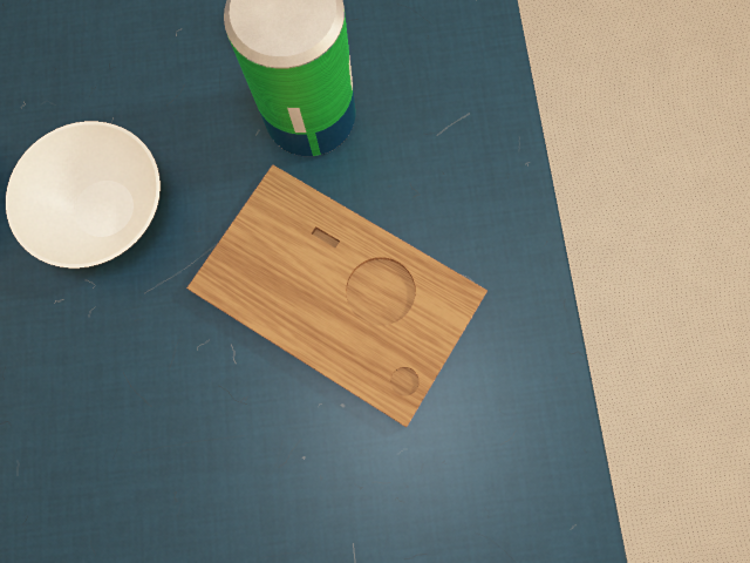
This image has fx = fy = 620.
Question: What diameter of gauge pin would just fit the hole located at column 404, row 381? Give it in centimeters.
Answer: About 2 cm

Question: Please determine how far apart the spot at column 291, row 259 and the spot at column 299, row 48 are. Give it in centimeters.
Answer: About 14 cm

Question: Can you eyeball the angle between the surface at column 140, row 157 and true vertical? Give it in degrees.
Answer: About 39°

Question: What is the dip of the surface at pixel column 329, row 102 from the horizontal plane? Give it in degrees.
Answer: About 90°

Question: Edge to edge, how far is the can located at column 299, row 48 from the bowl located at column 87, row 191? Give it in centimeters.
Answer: About 8 cm

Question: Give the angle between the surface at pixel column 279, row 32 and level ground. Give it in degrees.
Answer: About 0°

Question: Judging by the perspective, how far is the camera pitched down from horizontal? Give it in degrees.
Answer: About 77°

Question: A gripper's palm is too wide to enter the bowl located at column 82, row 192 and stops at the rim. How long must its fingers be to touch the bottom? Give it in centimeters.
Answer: About 3 cm

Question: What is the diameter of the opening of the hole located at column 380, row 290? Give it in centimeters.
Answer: About 5 cm

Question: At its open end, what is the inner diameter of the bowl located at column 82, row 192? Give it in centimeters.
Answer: About 10 cm

